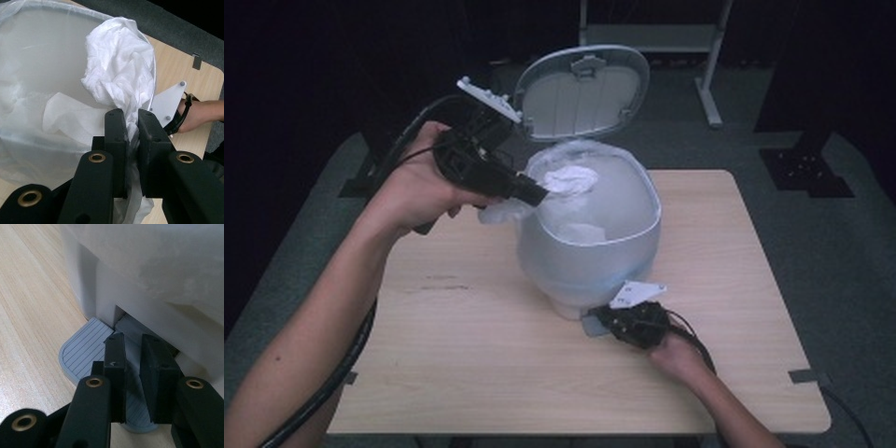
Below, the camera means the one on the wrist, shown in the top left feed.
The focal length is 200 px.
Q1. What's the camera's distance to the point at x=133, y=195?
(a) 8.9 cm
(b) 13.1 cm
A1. a

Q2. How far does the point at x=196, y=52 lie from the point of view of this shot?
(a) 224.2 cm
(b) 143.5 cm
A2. b

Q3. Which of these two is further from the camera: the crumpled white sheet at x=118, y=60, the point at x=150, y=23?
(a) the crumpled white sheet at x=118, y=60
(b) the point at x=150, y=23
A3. b

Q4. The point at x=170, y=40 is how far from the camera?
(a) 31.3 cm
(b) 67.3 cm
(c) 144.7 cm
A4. c

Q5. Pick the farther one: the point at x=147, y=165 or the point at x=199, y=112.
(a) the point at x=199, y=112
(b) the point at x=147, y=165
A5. a

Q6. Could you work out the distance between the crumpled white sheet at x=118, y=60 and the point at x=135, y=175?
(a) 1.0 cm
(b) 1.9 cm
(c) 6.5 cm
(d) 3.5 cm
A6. c

